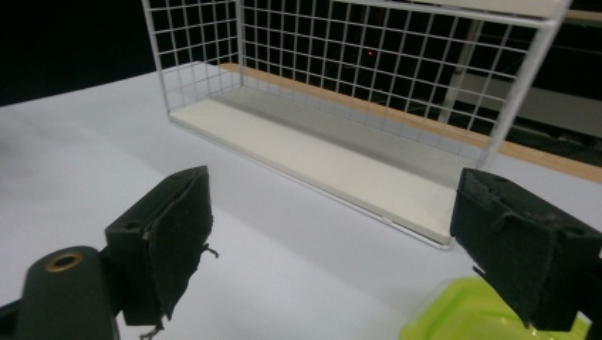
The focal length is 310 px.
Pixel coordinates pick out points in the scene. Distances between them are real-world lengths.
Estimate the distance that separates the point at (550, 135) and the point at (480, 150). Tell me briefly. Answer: Just about 1570 millimeters.
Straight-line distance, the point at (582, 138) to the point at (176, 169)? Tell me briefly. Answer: Roughly 1952 millimeters.
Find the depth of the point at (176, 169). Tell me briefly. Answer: 356 millimeters from the camera.
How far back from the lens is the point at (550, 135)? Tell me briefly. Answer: About 1589 millimeters from the camera.
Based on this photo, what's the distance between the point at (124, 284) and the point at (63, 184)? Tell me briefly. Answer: About 332 millimeters, straight-line.
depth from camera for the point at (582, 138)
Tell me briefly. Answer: I'd say 1529 millimeters.
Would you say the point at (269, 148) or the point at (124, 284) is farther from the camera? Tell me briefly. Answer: The farther one is the point at (269, 148).
